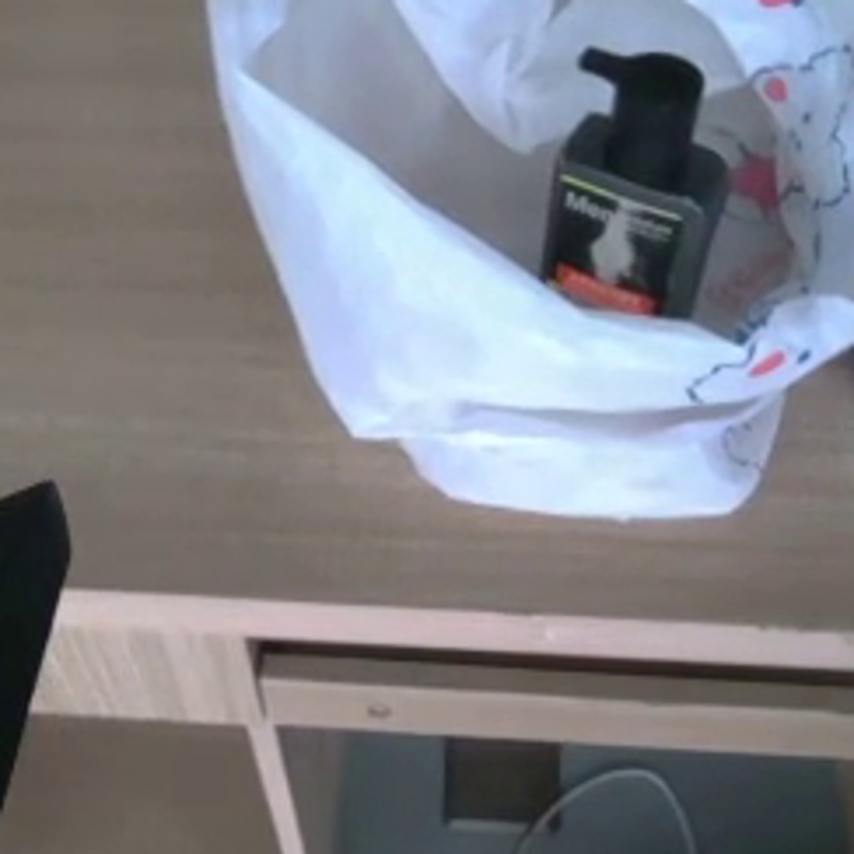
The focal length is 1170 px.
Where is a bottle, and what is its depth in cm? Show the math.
Location: (642, 187)
Edge pixels: (557, 164), (721, 197)
Apparent size = √((721 - 557)² + (197 - 164)²) = 167 px
Real size ≈ 6.2 cm
Depth = focal length × real size / apparent size = 1170 × 6.2 / 167 = 43.4 cm
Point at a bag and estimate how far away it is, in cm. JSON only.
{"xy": [407, 22], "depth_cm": 53.1}
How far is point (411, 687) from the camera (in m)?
0.53
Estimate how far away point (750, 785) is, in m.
1.15
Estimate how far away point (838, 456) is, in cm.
48.5
